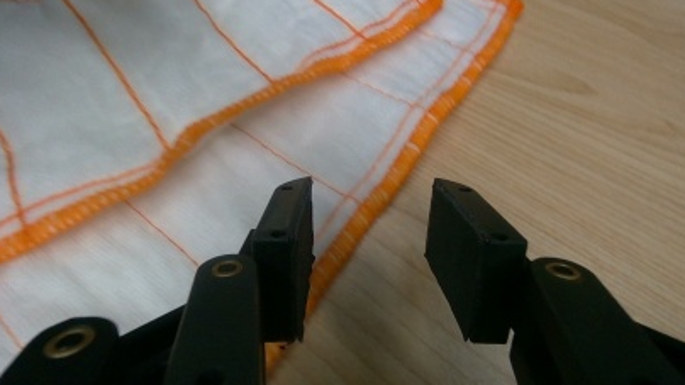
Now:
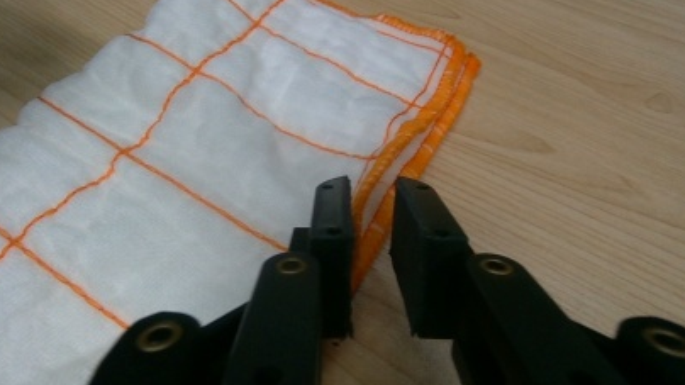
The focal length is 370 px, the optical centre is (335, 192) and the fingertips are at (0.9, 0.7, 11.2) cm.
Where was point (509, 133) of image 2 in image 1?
[549, 73]
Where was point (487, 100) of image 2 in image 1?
[528, 42]
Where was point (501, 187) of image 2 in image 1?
[538, 122]
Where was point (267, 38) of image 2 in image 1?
out of view
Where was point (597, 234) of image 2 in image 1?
[637, 172]
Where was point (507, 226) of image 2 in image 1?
[543, 158]
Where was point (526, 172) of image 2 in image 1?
[565, 110]
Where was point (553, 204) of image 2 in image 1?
[592, 142]
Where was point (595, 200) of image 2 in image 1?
[637, 141]
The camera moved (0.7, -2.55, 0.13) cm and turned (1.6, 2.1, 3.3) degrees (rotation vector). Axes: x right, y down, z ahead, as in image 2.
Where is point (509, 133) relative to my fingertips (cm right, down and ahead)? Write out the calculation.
In image 1: (549, 73)
Lens distortion: small
With the camera's turn undone = (549, 73) rotated by (-1.6, -2.1, -3.3) degrees = (523, 75)
Parallax in y = 75 − 133 = -58 px
Pixels from centre = 75 − 192 = -117 px
Depth = (focal length × move down − pixels from centre × move ahead) ÷ parallax = (370 × (-2.55) − (-117) × 0.13) ÷ (-58) = (-943.5 − (-15.21)) ÷ (-58) = -928.29 ÷ (-58) = 16.0 cm
Right of the camera = (x − centre x) × depth ÷ focal length = (509 − 335) × 16.0 ÷ 370 = 7.5 cm
Down from the camera = (y − centre y) × depth ÷ focal length = (133 − 192) × 16.0 ÷ 370 = -2.6 cm
From the fingertips = (right, down, depth) − fingertips = (7.5, -2.6, 16.0) − (0.9, 0.7, 11.2) = (6.6, -3.3, 4.8) cm
If I closed now, would that point be between the fingertips? no
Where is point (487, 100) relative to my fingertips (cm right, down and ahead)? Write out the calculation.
In image 1: (528, 42)
Lens distortion: small
With the camera's turn undone = (528, 42) rotated by (-1.6, -2.1, -3.3) degrees = (501, 46)
Parallax in y = 46 − 100 = -54 px
Pixels from centre = 46 − 192 = -146 px
Depth = (focal length × move down − pixels from centre × move ahead) ÷ parallax = (370 × (-2.55) − (-146) × 0.13) ÷ (-54) = (-943.5 − (-18.98)) ÷ (-54) = -924.52 ÷ (-54) = 17.1 cm
Right of the camera = (x − centre x) × depth ÷ focal length = (487 − 335) × 17.1 ÷ 370 = 7.0 cm
Down from the camera = (y − centre y) × depth ÷ focal length = (100 − 192) × 17.1 ÷ 370 = -4.3 cm
From the fingertips = (right, down, depth) − fingertips = (7.0, -4.3, 17.1) − (0.9, 0.7, 11.2) = (6.1, -5.0, 5.9) cm
If I closed now, would that point be between the fingertips? no
